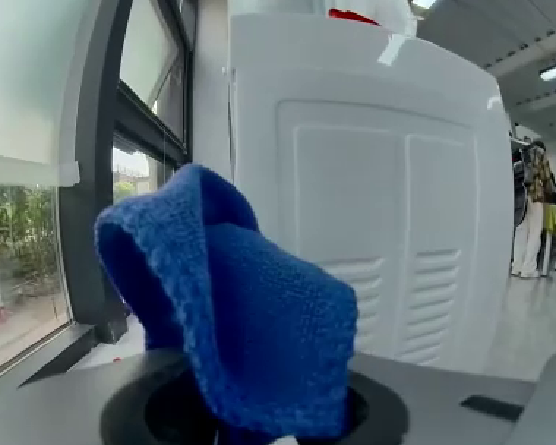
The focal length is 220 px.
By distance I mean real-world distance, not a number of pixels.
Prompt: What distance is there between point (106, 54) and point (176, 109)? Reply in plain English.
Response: About 0.893m.

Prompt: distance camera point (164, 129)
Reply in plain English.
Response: Approximately 0.897m.

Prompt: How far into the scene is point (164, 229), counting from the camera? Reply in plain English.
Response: I'd estimate 0.059m.

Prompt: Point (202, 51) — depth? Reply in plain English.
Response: Roughly 1.285m from the viewpoint.

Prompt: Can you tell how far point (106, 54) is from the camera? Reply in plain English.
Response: Roughly 0.388m from the viewpoint.

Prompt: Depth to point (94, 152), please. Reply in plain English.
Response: Estimated at 0.397m.

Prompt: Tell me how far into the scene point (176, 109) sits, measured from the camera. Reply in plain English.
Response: Approximately 1.212m.

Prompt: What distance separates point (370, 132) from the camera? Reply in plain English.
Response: It's roughly 0.135m from the lens.

